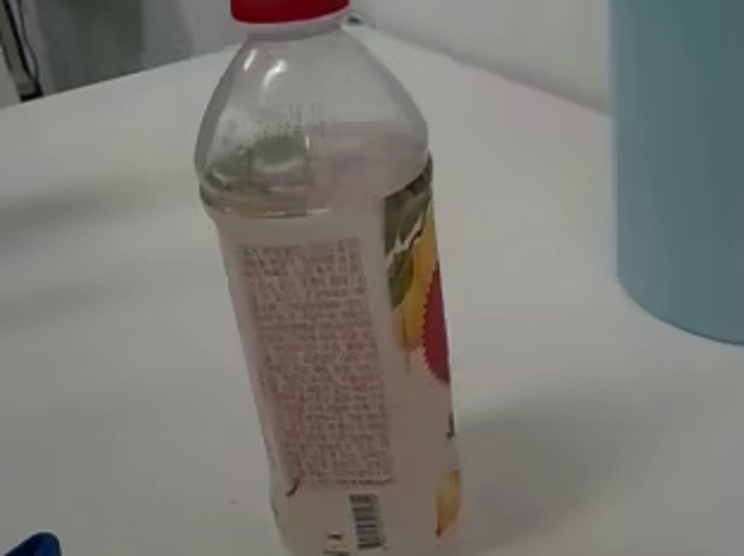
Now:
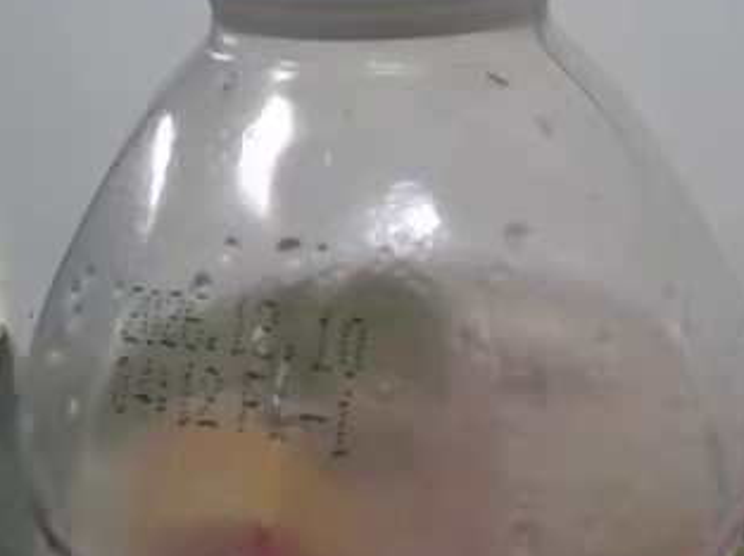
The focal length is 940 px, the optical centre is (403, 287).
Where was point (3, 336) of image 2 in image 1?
out of view
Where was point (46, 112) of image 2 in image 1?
out of view
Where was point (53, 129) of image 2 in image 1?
out of view
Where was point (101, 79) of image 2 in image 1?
out of view
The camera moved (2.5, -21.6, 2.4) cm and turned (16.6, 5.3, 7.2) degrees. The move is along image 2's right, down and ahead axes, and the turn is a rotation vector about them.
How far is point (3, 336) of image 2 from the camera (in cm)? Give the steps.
Same point in image 1: out of view, so can't triangulate
Depth by eye ≈ 157.2 cm
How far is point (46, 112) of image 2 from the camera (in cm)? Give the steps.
Same point in image 1: out of view, so can't triangulate
Depth by eye ≈ 108.9 cm
